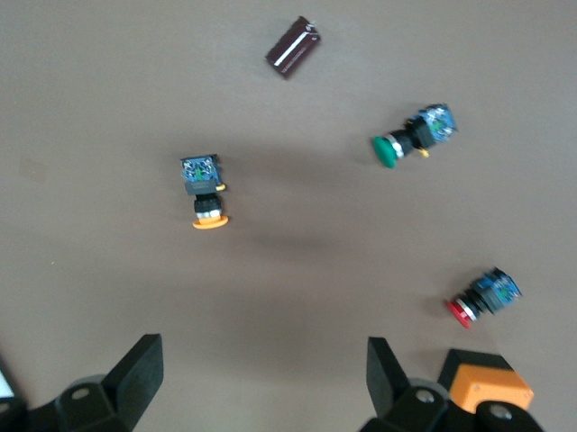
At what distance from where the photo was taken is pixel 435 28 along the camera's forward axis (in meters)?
0.347

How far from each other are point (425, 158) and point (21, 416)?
386 mm

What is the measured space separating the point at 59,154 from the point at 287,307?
12.65 inches

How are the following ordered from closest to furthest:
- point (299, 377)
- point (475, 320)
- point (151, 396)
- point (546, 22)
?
1. point (151, 396)
2. point (546, 22)
3. point (475, 320)
4. point (299, 377)

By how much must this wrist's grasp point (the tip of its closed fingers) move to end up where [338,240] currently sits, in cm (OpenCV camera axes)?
(6.8, -3.2, 25.5)

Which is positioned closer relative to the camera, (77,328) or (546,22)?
(546,22)

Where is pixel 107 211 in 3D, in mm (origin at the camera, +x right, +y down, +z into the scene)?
(-215, -7, 407)

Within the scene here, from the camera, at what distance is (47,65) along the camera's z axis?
35.8cm

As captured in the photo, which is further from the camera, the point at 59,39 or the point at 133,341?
the point at 133,341

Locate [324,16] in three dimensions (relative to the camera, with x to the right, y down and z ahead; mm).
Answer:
(33, -199, 343)

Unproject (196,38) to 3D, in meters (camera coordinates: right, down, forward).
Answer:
(-0.095, -0.181, 0.350)

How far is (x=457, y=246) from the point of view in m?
0.420

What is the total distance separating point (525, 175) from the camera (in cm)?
39.3

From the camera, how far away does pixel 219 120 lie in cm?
37.5

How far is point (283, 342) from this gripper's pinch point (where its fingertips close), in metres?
0.319

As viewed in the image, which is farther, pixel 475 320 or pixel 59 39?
pixel 475 320

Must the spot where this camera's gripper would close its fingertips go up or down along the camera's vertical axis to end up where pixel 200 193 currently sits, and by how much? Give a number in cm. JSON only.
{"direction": "up", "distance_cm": 8.5}

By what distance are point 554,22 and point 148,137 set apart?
433mm

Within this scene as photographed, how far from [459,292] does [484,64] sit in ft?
0.880

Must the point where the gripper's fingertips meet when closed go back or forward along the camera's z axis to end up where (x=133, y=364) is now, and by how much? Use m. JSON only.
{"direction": "back", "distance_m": 0.041}

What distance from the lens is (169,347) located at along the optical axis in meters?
0.468

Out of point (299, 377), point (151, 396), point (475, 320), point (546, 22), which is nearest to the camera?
point (151, 396)

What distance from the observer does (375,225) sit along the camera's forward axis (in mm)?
412

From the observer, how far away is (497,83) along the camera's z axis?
362 mm

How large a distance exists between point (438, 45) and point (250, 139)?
216 mm

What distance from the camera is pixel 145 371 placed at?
13.3 cm

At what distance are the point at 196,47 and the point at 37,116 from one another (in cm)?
19.1
